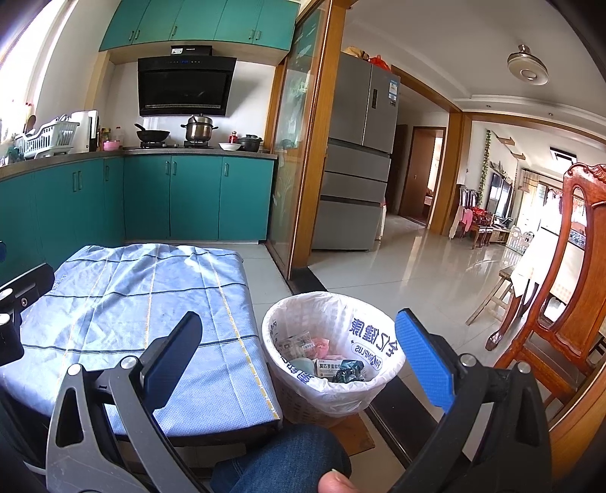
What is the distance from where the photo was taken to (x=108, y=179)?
3.808 ft

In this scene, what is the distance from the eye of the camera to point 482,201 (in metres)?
3.81

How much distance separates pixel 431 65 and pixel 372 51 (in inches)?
33.87

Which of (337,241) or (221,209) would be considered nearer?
(221,209)

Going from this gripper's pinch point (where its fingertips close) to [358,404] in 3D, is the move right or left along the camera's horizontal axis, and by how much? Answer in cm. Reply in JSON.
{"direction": "right", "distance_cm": 10.3}

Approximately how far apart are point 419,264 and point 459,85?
9.544 feet

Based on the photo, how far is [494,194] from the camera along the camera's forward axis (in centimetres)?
386.9

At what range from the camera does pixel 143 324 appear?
12.73 inches

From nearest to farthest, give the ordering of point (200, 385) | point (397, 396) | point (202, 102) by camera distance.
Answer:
point (200, 385), point (397, 396), point (202, 102)

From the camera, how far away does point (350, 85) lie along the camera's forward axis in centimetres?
160.2

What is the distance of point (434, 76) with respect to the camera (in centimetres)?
230.4

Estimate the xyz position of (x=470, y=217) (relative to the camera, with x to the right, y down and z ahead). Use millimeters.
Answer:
(2891, -483, 3170)

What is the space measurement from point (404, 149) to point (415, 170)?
494 mm

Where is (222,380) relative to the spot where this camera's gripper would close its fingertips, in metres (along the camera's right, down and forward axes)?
(-0.107, 0.147, 0.139)

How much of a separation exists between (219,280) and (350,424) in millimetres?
487

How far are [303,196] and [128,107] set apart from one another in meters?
2.04

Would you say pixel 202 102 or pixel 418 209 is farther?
pixel 418 209

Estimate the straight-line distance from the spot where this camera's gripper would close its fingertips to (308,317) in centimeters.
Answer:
44.0

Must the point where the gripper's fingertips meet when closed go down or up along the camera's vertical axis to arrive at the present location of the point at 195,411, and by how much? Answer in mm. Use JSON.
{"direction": "down", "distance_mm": 165}

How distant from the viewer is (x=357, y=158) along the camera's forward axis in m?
1.89

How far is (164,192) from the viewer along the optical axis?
1.61m

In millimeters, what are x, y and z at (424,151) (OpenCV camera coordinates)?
(2695, -2041, 4237)

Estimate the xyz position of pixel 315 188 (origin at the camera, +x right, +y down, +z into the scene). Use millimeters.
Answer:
(100, -379, 1516)

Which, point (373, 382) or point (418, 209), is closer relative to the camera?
point (373, 382)

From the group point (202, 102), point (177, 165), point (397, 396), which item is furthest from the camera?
point (202, 102)

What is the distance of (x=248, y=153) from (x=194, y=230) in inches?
30.36

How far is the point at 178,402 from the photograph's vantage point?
21.4 centimetres
